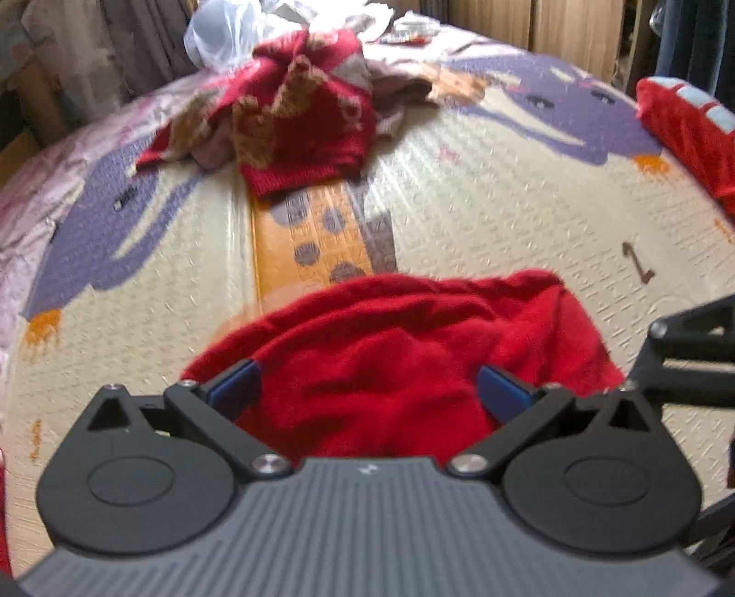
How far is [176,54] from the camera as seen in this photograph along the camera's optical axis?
1132 millimetres

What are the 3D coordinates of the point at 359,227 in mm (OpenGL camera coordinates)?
(-8, 55, -328)

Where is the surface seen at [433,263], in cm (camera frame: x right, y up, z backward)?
(5.6, 1.8, -29.0)

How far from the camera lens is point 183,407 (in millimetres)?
79

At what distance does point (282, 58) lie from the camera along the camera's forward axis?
0.433 meters

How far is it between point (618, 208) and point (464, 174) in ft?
0.623

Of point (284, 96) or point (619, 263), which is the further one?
point (284, 96)

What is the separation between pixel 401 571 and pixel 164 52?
5.934ft

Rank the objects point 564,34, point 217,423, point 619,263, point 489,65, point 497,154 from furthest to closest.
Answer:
point 564,34 → point 489,65 → point 497,154 → point 619,263 → point 217,423

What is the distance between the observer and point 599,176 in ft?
1.134

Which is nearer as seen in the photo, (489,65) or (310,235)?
(310,235)

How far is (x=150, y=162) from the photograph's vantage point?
46.9 cm

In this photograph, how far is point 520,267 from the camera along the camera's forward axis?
27.5 centimetres

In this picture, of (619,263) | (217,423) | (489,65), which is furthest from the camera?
(489,65)

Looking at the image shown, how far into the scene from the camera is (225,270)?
1.025 feet

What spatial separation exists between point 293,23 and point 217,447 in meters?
1.383

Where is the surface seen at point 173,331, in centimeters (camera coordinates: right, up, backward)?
(-17.6, -4.2, -27.2)

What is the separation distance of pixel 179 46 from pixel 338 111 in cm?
141.3

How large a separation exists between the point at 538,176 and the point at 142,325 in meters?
0.456

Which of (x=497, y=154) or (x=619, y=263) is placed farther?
(x=497, y=154)

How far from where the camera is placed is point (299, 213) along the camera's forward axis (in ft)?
1.154

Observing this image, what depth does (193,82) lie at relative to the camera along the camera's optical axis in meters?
0.896

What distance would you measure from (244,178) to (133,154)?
0.355 metres
